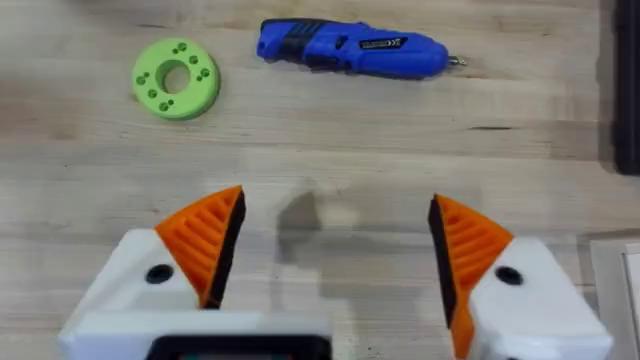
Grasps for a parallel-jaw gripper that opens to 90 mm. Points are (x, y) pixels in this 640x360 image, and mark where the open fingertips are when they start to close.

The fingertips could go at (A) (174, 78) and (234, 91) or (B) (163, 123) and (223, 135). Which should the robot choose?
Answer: A

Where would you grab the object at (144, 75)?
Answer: [[180, 81], [212, 47]]

